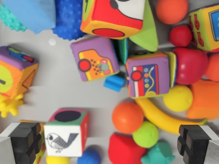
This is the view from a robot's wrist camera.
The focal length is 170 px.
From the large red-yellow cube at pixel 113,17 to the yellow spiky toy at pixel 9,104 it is 0.324 meters.
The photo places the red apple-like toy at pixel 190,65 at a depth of 0.335 meters.
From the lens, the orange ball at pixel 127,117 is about 0.374 meters away.
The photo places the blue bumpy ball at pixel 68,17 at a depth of 0.306 meters.
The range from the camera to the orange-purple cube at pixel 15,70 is 0.350 meters.
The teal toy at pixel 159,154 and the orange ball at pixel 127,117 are 0.130 meters apart.
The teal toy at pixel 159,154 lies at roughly 0.414 meters from the camera.
